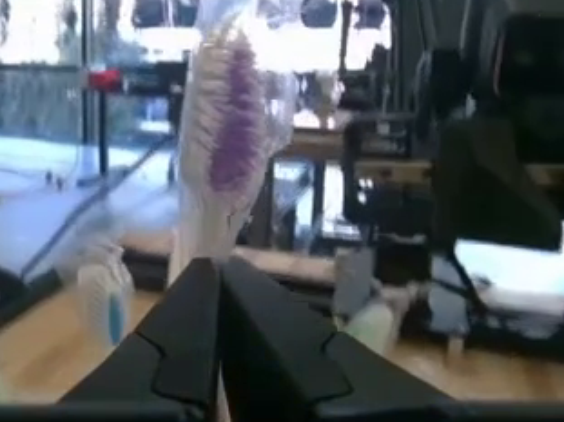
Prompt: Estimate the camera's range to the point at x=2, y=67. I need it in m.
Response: 4.87 m

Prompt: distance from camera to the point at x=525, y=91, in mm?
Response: 311 mm

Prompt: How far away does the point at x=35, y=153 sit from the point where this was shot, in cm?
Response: 491 cm

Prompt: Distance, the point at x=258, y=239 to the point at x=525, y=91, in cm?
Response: 176 cm

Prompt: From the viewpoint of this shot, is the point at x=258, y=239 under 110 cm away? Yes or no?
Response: no

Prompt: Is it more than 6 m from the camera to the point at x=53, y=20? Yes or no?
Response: no

